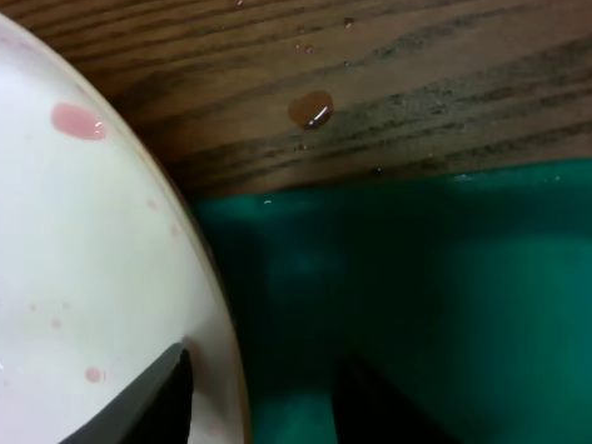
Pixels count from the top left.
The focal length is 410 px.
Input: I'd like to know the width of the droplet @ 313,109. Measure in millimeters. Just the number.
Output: 11
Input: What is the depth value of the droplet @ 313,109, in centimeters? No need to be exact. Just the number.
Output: 10
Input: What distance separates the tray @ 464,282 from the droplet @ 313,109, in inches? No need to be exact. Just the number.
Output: 2
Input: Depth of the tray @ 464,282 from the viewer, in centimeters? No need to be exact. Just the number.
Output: 9
